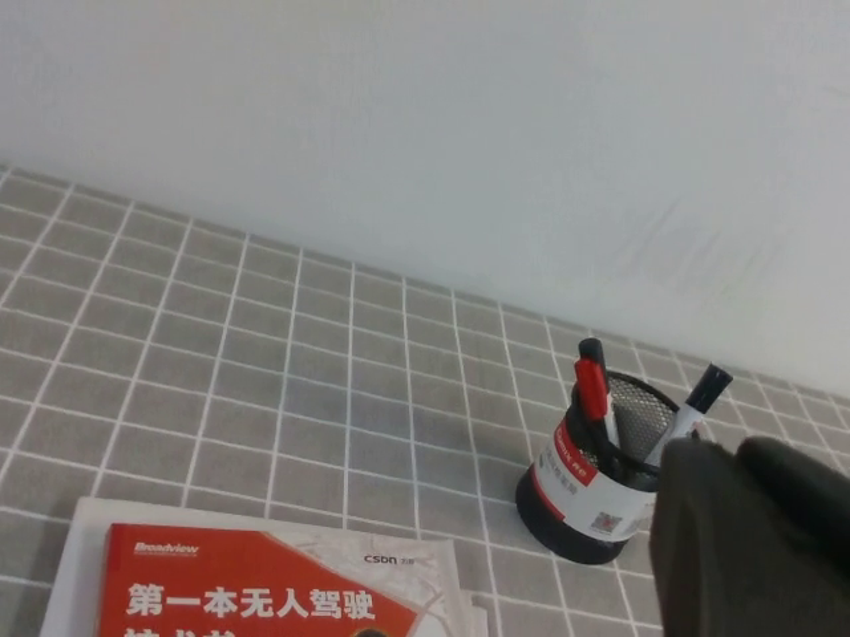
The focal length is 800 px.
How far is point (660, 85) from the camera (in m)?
0.664
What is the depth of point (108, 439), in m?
0.487
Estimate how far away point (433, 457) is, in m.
0.573
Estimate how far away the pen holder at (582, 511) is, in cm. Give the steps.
Physical span ≈ 13.0 cm
Edges: (554, 551), (649, 386)
Span in the image = √((649 − 554)² + (551 − 386)²) = 190 px
Distance = focal length × physical span ÷ span in the image = 800 × 13.0 ÷ 190 = 54.7 cm
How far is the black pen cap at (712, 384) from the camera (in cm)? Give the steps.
Physical span ≈ 3.1 cm
Edges: (695, 409), (722, 370)
Span in the image = √((722 − 695)² + (409 − 370)²) = 47 px
Distance = focal length × physical span ÷ span in the image = 800 × 3.1 ÷ 47 = 52.8 cm
